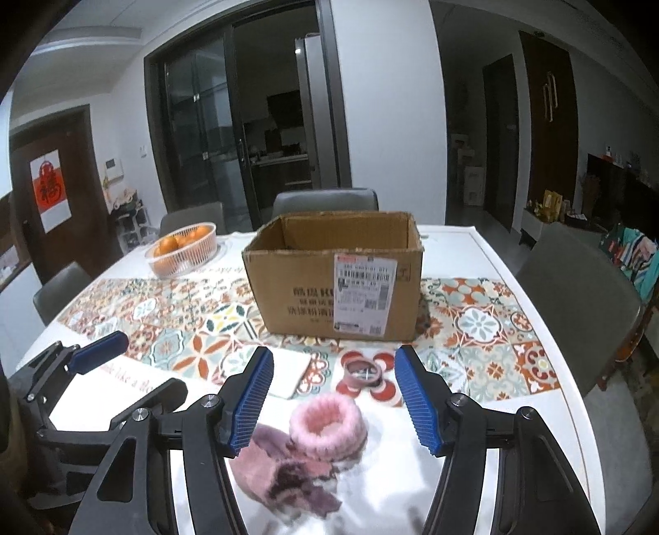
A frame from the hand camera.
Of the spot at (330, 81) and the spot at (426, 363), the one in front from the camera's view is the spot at (426, 363).
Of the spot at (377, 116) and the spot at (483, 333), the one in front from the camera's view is the spot at (483, 333).
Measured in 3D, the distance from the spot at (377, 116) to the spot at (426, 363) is 55 in.
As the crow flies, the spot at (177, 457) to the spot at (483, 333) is 19 in.
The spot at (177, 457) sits 9 in from the camera.
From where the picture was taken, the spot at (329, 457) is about 8 in away.
